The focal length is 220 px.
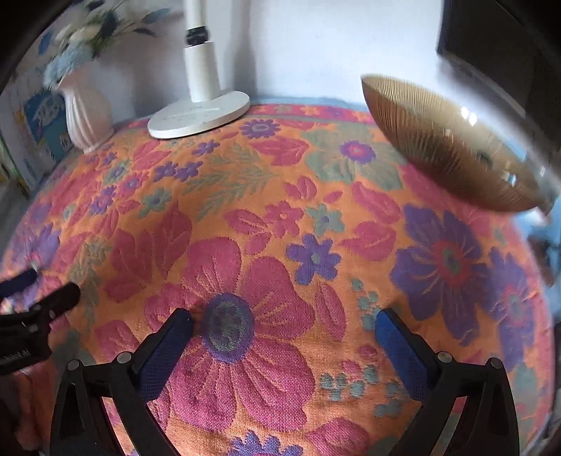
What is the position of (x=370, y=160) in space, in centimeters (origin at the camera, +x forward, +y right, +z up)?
(19.4, 8.9, 9.0)

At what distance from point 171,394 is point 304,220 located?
13.6 cm

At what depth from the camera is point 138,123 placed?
0.267 metres

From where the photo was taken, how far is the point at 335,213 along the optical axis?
15.2cm

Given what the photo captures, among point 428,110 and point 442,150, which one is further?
point 428,110

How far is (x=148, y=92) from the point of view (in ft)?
0.961

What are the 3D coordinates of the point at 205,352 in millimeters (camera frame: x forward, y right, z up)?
(97, -40, -54)

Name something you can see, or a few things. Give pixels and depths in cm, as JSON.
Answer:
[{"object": "bowl", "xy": [452, 147], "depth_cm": 10.6}]

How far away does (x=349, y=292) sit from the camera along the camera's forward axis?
0.118 meters

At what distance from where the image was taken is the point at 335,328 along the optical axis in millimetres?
106

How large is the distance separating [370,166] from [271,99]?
0.206m

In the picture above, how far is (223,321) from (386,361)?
0.090 metres

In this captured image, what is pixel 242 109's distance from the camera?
241mm

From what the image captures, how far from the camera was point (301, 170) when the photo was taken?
0.588 ft

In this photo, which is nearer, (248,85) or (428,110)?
(428,110)

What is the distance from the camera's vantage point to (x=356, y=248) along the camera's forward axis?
0.442 ft

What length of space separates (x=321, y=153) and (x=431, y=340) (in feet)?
0.606
